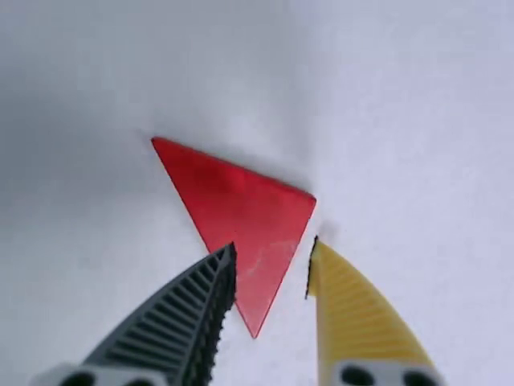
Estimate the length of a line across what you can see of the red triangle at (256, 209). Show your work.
True size ≈ 4.7 cm
Endpoints: (202, 238), (297, 189)
Size in pixels = sqrt((297 - 202)^2 + (238 - 189)^2) = 107 px
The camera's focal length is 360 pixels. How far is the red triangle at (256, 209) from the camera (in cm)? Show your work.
Distance = focal length * true size / size in pixels = 360 * 4.7 / 107 = 15.8 cm
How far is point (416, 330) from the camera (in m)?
0.179
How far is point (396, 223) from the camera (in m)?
0.163
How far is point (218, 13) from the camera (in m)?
0.136
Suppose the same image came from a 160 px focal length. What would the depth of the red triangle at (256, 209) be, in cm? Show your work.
Distance = focal length * true size / size in pixels = 160 * 4.7 / 107 = 7.0 cm
